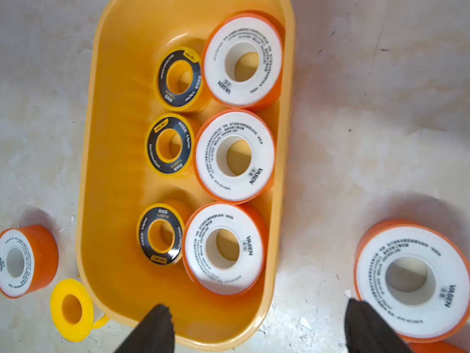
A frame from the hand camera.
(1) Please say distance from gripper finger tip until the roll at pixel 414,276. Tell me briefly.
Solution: About 160 mm from the roll at pixel 414,276.
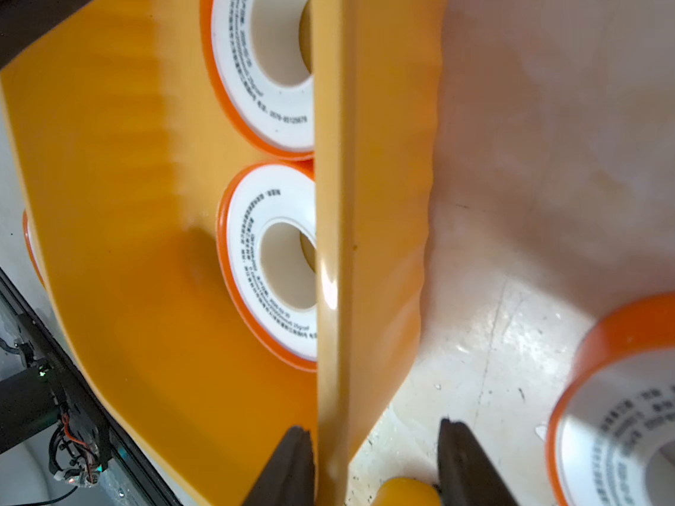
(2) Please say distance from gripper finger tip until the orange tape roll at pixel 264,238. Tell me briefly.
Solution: About 84 mm from the orange tape roll at pixel 264,238.
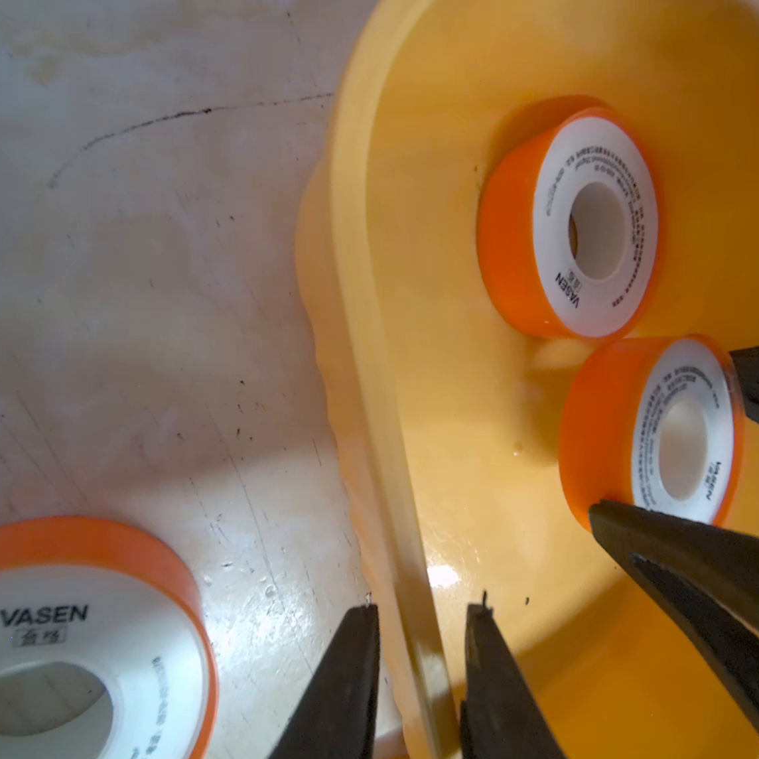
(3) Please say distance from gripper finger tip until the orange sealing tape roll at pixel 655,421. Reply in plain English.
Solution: About 93 mm from the orange sealing tape roll at pixel 655,421.
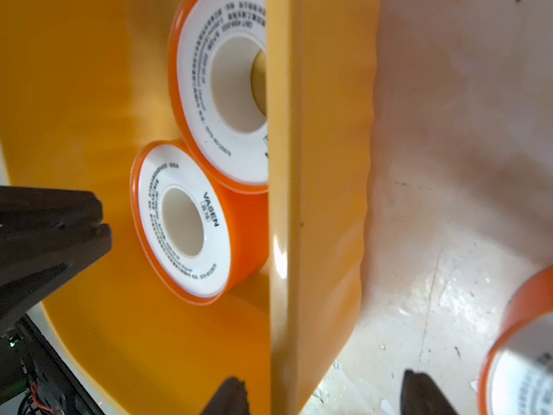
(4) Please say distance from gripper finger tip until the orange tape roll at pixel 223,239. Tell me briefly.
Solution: About 78 mm from the orange tape roll at pixel 223,239.
